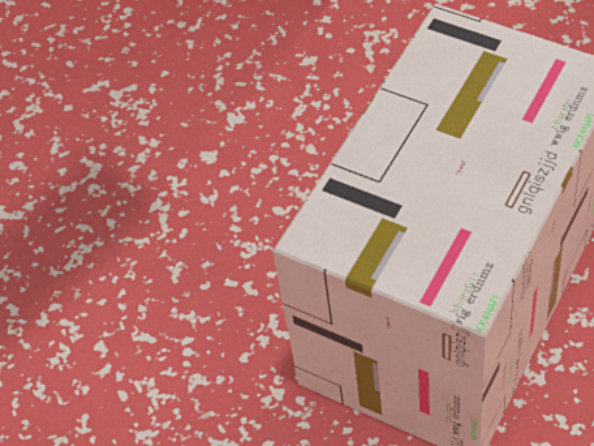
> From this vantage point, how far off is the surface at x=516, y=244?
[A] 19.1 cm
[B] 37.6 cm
B
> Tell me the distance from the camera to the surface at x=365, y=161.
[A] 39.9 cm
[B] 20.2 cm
A
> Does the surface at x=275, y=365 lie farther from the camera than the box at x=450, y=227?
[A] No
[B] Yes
B
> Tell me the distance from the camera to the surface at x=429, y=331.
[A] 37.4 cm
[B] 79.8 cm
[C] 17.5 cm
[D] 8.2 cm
A
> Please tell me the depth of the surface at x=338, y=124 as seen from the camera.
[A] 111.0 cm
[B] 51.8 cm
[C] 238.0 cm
B
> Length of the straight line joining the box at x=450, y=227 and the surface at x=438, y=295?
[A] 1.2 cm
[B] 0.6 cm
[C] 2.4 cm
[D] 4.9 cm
C
